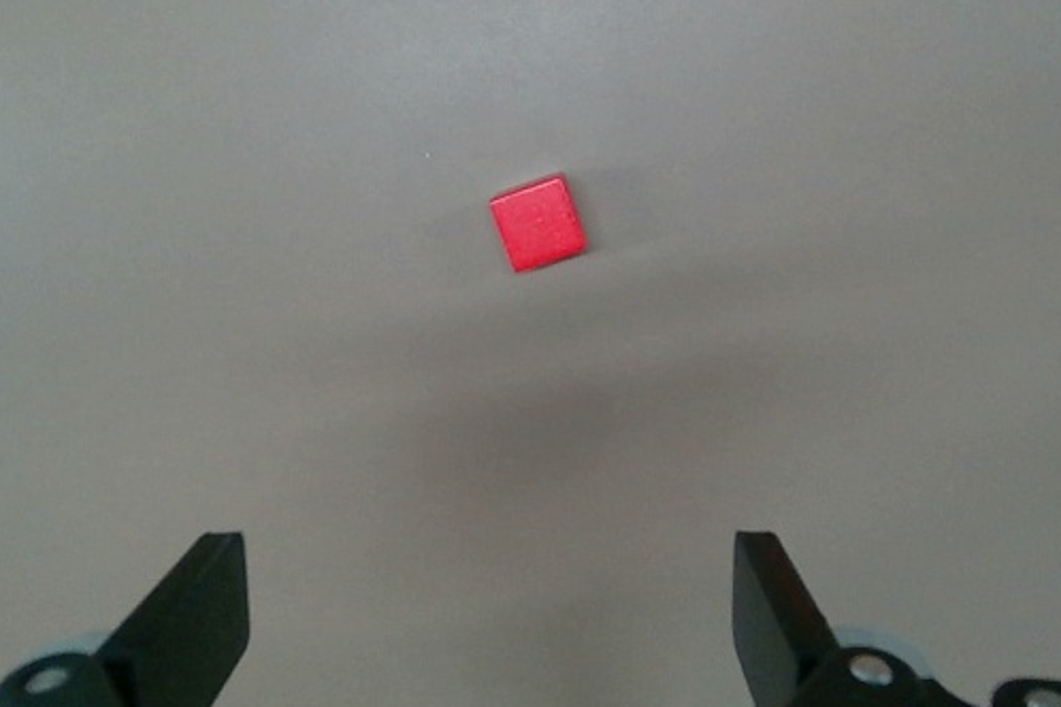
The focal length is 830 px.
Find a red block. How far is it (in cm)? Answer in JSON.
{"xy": [533, 214], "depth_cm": 52.4}
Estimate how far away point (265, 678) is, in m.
0.632
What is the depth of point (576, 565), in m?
0.608
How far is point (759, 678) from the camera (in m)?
0.130
